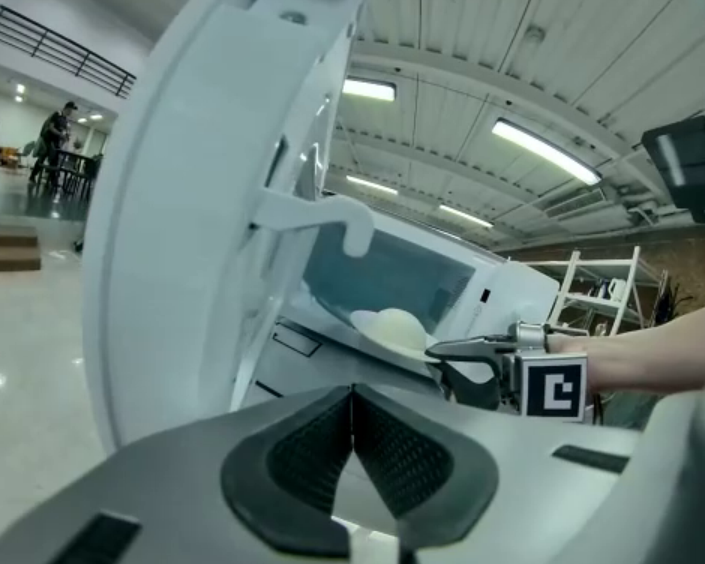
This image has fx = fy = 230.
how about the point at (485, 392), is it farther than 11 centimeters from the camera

yep

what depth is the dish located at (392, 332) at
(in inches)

11.7 inches

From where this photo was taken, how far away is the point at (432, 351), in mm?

261 millimeters

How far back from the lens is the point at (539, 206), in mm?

2972 millimeters

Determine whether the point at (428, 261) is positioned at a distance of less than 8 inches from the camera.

nope

